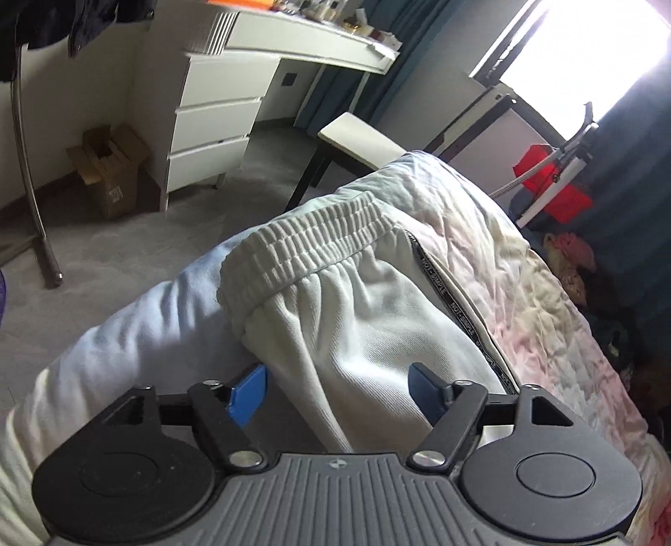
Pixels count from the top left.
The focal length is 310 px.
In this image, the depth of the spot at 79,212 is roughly 34 in.
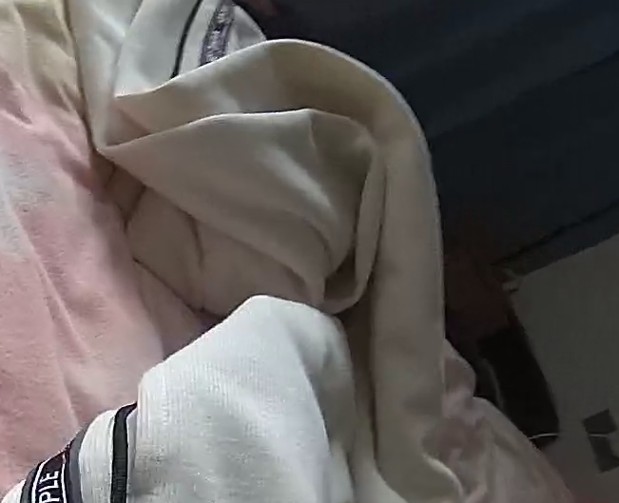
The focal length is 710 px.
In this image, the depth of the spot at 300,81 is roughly 15 in.
